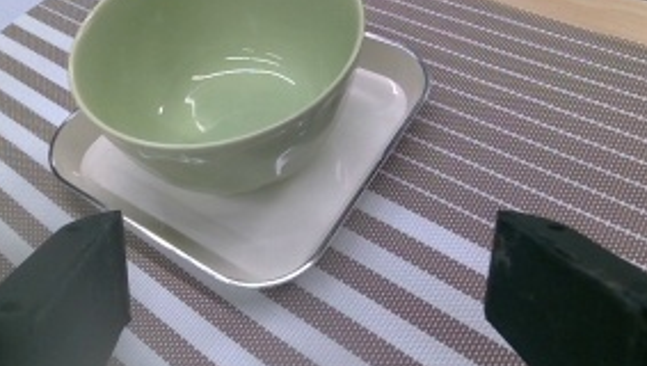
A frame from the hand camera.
the green bowl at x=222, y=60 distance from lens - 25.7 cm.
shallower of pixel x=561, y=362 and pixel x=172, y=268 - Pixel x=561, y=362.
front-most of the striped placemat at x=488, y=140, pixel x=609, y=264 - Pixel x=609, y=264.
